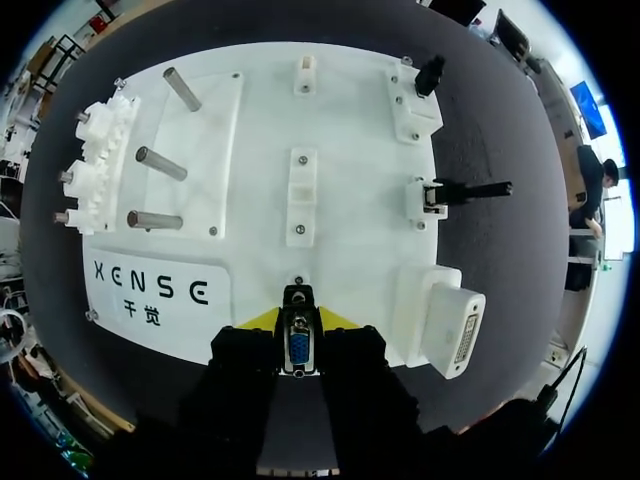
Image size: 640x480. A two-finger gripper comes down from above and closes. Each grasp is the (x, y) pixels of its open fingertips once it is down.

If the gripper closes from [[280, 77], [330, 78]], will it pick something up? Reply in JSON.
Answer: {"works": true}

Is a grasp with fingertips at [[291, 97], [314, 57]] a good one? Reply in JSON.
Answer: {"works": true}

